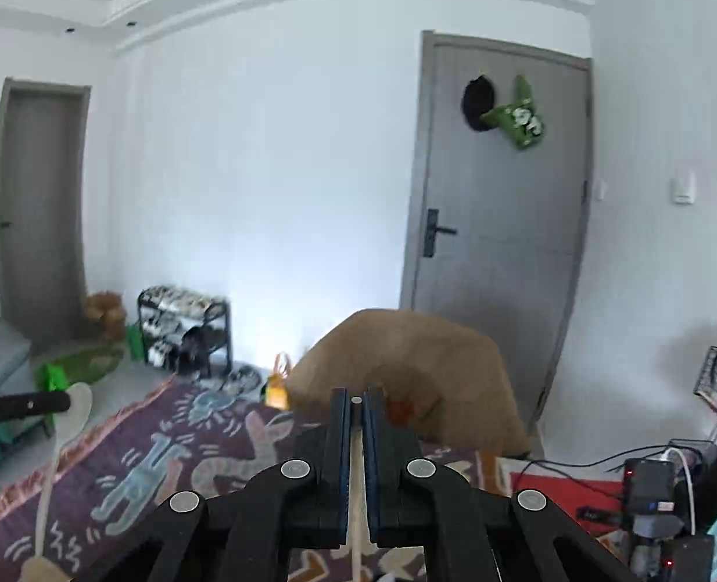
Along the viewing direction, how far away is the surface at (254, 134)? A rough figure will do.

1.8m.

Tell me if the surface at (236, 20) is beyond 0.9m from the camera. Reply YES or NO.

YES.

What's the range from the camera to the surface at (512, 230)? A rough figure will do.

1.6m.

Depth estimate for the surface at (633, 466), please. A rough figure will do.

0.3m.

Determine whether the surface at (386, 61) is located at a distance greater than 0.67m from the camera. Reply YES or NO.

YES.

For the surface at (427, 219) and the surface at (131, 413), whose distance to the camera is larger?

The surface at (427, 219).

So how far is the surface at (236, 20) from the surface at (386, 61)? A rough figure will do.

1.0m.

